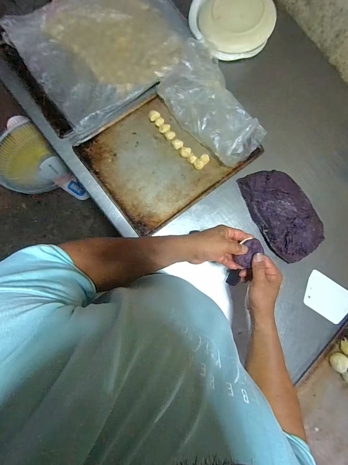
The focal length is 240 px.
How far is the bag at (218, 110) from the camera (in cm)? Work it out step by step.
Edge pixels: (186, 42), (260, 146)
Real size ≈ 35.7 cm
Apparent size = √((260 − 186)² + (146 − 42)²) = 128 px
Depth = focal length × real size ÷ apparent size = 240 × 35.7 ÷ 128 = 66.9 cm
